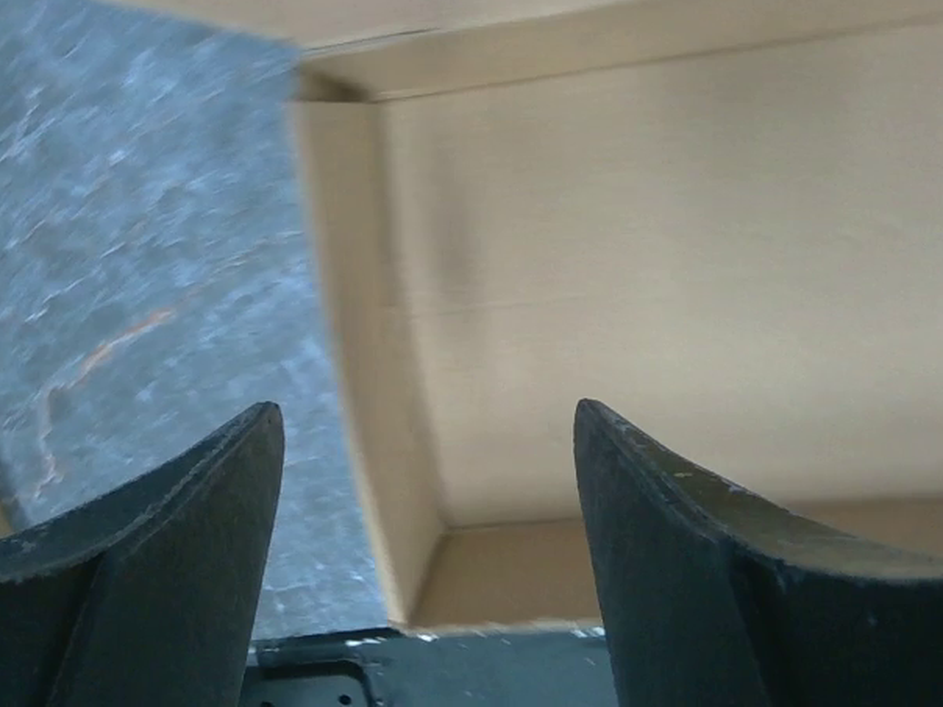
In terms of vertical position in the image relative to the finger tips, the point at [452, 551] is further down.
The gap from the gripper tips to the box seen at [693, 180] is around 15 cm.
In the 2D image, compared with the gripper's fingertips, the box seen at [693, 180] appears higher.
